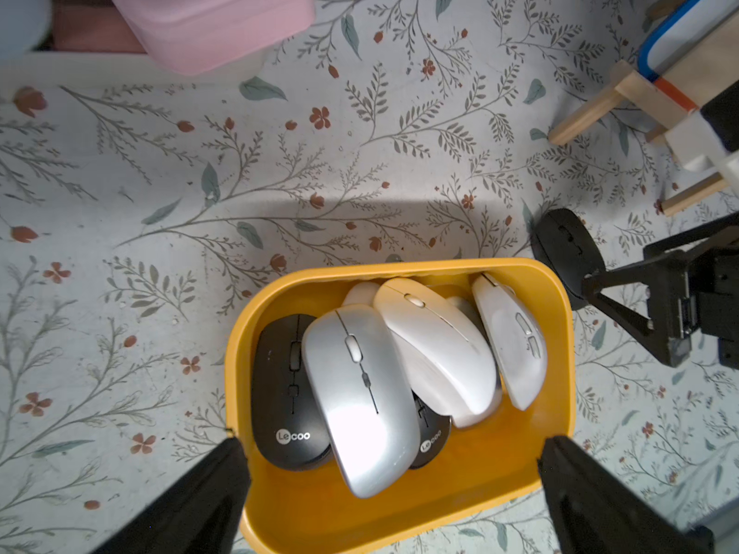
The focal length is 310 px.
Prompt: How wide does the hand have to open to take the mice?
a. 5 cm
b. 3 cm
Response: a. 5 cm

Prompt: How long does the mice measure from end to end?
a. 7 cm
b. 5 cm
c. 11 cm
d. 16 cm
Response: c. 11 cm

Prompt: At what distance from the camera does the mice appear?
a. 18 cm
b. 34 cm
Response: a. 18 cm

